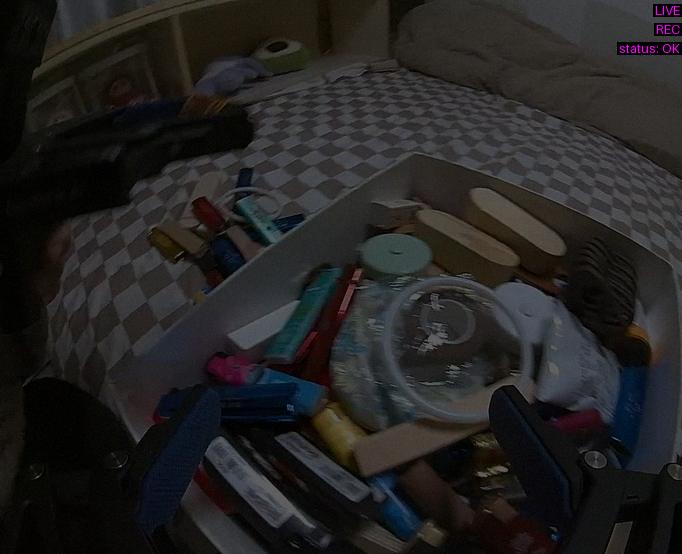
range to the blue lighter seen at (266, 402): 0.16 meters
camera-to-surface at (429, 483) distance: 0.12 meters
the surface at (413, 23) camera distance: 0.85 meters
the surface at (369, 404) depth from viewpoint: 0.16 meters
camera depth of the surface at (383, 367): 0.17 meters
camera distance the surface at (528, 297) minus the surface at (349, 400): 0.04 meters
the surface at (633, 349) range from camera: 0.16 meters
